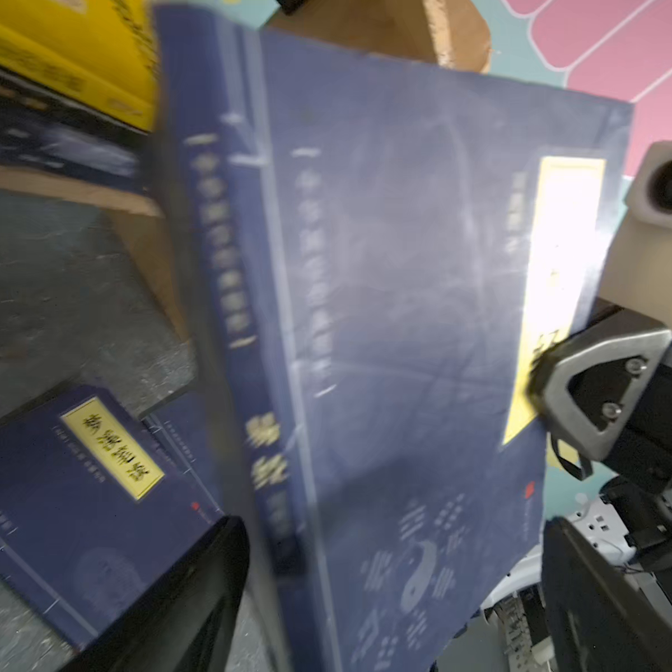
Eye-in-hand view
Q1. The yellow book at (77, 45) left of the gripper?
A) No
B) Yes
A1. B

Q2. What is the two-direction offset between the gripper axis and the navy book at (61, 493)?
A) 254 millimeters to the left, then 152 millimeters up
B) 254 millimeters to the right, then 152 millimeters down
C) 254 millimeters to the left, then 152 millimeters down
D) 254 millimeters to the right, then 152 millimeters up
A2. C

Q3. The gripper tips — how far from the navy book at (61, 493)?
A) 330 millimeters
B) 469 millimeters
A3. A

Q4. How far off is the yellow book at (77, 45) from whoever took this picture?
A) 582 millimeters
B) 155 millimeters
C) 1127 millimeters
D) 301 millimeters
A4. B

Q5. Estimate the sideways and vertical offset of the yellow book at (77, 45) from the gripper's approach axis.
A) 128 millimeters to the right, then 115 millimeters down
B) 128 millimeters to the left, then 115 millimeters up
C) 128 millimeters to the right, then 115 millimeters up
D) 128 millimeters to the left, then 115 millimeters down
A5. B

